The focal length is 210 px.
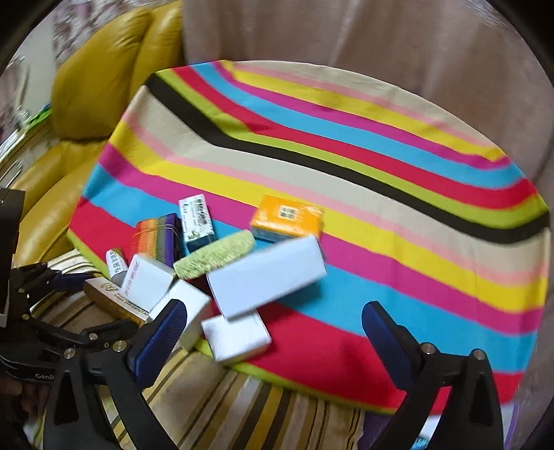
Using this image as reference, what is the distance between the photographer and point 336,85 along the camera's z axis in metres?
0.411

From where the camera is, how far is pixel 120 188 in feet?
0.981

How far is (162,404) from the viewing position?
0.102 m

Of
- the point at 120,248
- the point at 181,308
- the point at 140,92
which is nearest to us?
the point at 181,308

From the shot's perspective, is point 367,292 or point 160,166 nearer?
point 367,292

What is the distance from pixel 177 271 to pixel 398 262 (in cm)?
24.3

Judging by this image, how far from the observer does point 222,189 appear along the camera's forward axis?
0.977ft

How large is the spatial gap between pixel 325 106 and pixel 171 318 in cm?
54.6

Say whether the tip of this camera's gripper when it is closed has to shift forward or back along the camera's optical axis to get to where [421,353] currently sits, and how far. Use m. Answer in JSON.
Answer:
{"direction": "back", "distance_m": 0.070}

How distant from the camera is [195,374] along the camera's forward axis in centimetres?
13.6

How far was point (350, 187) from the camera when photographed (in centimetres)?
31.6

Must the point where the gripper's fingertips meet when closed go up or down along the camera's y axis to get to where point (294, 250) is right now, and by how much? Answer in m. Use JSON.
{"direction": "up", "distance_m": 0.029}

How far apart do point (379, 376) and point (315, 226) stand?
168 millimetres

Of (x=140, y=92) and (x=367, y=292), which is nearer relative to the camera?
(x=367, y=292)

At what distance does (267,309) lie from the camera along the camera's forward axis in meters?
0.193

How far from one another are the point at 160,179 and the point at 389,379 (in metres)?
0.416

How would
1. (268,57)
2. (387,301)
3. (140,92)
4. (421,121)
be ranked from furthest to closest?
(268,57) → (421,121) → (140,92) → (387,301)

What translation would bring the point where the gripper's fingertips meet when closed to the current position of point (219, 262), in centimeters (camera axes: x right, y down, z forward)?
(-4.0, -2.0, 2.1)

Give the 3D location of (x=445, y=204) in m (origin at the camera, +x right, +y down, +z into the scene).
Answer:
(0.333, -0.068, 0.307)

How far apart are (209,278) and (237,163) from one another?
0.259m

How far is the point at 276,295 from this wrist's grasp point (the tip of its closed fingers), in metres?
0.019

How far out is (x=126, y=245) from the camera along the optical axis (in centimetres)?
22.8

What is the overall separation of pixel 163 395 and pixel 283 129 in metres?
0.503

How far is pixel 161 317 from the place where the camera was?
8.3cm

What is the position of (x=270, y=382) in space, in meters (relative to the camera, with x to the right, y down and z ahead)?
(-0.003, 0.120, 0.151)

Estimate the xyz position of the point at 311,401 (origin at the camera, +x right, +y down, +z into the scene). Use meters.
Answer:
(0.032, 0.137, 0.140)

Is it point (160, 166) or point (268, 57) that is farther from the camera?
point (268, 57)
